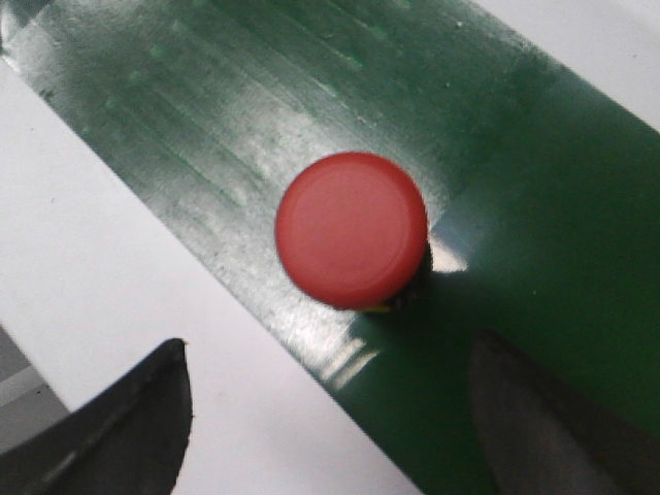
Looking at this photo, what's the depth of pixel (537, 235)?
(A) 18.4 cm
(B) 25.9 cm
A
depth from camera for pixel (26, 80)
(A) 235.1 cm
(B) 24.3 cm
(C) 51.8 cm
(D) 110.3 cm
B
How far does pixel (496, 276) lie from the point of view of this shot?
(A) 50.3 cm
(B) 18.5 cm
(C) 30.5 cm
B
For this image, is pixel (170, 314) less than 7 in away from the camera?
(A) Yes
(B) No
B
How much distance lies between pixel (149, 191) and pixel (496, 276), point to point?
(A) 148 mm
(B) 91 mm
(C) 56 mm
A
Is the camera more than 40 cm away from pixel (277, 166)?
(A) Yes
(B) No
B
